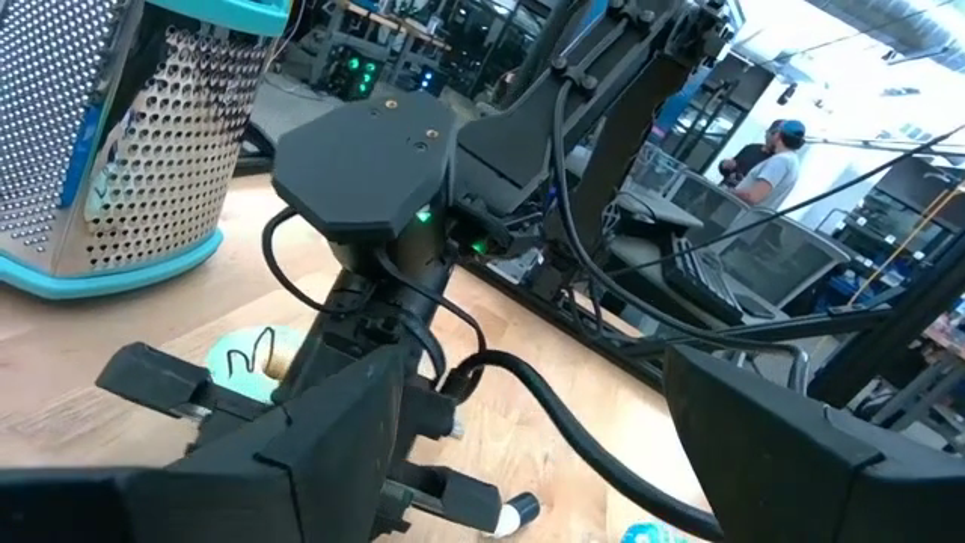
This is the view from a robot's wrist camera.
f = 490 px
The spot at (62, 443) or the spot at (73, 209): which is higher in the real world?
The spot at (73, 209)

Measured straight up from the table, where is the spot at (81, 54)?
15.1 cm

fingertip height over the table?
19.5 cm

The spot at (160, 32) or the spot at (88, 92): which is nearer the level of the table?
The spot at (88, 92)

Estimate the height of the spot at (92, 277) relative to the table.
2.3 cm

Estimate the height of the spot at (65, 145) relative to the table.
10.4 cm

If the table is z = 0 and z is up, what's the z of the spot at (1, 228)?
4.1 cm

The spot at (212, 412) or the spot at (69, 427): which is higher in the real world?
The spot at (212, 412)

